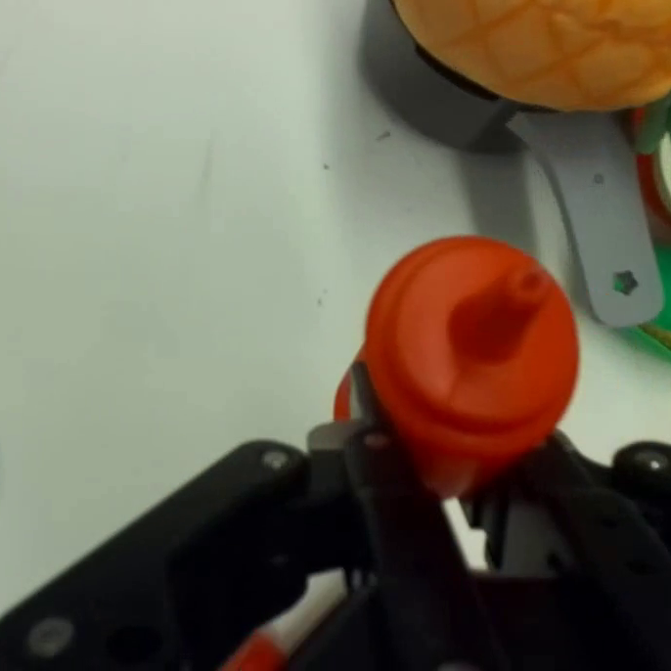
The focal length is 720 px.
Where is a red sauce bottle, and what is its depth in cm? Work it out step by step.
Position in the image: (474, 342)
Opposite edges: (380, 405), (566, 300)
Span in the image = sqrt((566 - 380)^2 + (405 - 300)^2) = 214 px
Physical span ≈ 3.5 cm
Distance from the camera = focal length * physical span / span in the image = 720 * 3.5 / 214 = 11.8 cm
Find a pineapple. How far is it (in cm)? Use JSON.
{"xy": [575, 34], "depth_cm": 18.4}
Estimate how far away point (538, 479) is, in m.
0.115
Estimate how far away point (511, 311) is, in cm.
10.6
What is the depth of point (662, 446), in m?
0.123
